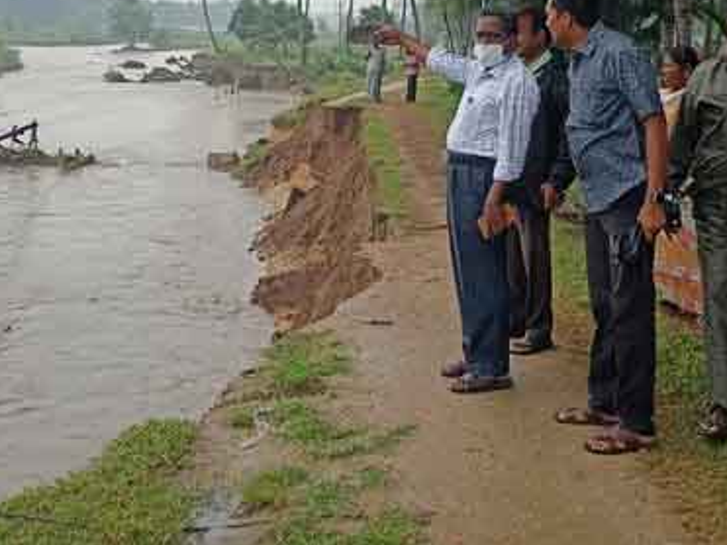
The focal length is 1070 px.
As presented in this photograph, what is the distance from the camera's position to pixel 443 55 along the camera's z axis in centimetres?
550

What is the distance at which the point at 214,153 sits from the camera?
31738 millimetres

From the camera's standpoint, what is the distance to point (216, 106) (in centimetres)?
5156

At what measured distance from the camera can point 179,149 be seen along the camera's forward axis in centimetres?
3507

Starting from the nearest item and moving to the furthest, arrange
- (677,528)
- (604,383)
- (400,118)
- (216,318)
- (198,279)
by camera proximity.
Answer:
1. (677,528)
2. (604,383)
3. (216,318)
4. (198,279)
5. (400,118)

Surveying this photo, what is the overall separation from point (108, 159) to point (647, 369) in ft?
97.0

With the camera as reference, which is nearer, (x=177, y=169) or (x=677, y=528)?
(x=677, y=528)

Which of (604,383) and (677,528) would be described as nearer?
(677,528)

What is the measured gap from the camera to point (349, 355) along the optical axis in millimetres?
6752

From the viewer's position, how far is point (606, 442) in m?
4.66

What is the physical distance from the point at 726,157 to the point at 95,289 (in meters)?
12.8

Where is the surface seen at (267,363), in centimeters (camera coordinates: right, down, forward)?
(-62, 59, 709)

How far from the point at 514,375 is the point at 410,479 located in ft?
4.58

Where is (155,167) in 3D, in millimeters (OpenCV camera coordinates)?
(-5964, -3032, 30866)

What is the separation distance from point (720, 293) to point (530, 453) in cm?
108

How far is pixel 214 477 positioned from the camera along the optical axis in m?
5.00

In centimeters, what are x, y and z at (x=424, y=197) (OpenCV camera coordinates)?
(79, -99, 1388)

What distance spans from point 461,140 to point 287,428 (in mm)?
1685

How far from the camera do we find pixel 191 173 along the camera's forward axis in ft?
97.0

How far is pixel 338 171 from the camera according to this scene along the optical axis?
20.0 m

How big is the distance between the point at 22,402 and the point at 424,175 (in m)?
7.44

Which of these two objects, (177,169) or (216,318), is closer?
(216,318)

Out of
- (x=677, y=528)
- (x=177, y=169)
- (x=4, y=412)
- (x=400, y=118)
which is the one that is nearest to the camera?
(x=677, y=528)
